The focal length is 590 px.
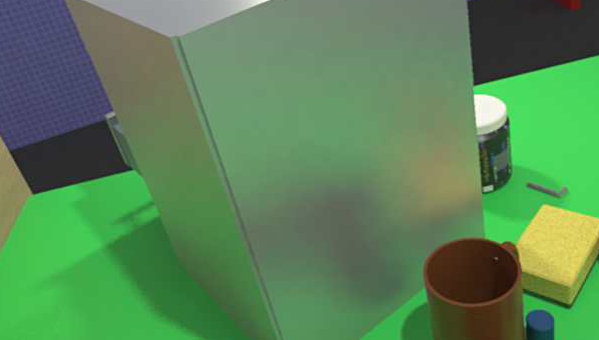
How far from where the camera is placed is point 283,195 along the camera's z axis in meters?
0.48

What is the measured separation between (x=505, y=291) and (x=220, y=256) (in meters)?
0.27

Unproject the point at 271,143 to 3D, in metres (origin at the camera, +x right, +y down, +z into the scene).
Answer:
(-0.022, -0.020, 0.460)

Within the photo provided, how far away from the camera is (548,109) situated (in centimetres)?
88.2

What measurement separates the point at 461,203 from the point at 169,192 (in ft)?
1.01

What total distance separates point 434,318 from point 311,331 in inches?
4.64

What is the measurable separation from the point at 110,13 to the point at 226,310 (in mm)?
347

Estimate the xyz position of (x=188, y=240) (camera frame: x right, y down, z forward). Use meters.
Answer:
(-0.121, 0.076, 0.660)

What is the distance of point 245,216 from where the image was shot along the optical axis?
0.47m

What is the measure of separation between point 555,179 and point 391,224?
29.3cm

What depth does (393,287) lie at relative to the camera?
612 millimetres

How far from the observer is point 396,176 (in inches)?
21.93

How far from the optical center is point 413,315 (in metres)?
0.62

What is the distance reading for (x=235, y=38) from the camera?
41.2 centimetres

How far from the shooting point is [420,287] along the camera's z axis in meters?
0.64

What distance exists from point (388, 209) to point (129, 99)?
266mm

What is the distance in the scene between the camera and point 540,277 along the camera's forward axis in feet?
1.89

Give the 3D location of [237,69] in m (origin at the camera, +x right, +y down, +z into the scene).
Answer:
(-0.044, -0.071, 0.421)
